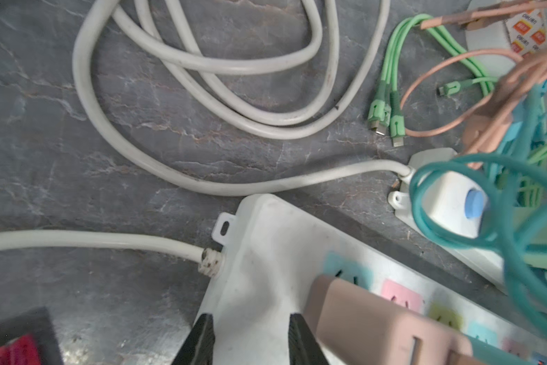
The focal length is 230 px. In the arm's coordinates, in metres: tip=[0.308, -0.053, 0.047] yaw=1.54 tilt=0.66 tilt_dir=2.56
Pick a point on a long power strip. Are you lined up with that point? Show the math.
Long power strip: pixel (281, 246)
Spot straight below the gripper: (242, 322)
Offset right in the picture ≈ 0.018 m
Offset up in the picture ≈ 0.030 m
Picture right, in the arm's axes = (cos(yaw), sin(yaw)) = (cos(1.54), sin(1.54)) = (0.031, 1.000)
Picture up, in the arm's axes = (-sin(yaw), cos(yaw)) = (-1.000, 0.031)
Move = offset right · picture right + offset up · picture up = 0.018 · (0.031, 1.000) + 0.030 · (-1.000, 0.031) = (-0.029, 0.019) m
Goal = tip + move = (0.308, -0.053) + (-0.029, 0.019) = (0.279, -0.034) m
Length of the move = √((-0.029)² + 0.019²) = 0.035 m
Lined up (within 0.02 m)? 0.035 ≥ 0.02, so no
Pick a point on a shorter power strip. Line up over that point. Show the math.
Shorter power strip: pixel (455, 199)
Spot straight below the gripper: (242, 322)
Offset right in the picture ≈ 0.154 m
Offset up in the picture ≈ 0.053 m
Picture right, in the arm's axes = (cos(yaw), sin(yaw)) = (cos(1.54), sin(1.54)) = (0.031, 1.000)
Picture up, in the arm's axes = (-sin(yaw), cos(yaw)) = (-1.000, 0.031)
Move = offset right · picture right + offset up · picture up = 0.154 · (0.031, 1.000) + 0.053 · (-1.000, 0.031) = (-0.048, 0.156) m
Goal = tip + move = (0.308, -0.053) + (-0.048, 0.156) = (0.260, 0.103) m
Length of the move = √((-0.048)² + 0.156²) = 0.163 m
Lined up to begin with (within 0.02 m)? 0.163 ≥ 0.02, so no
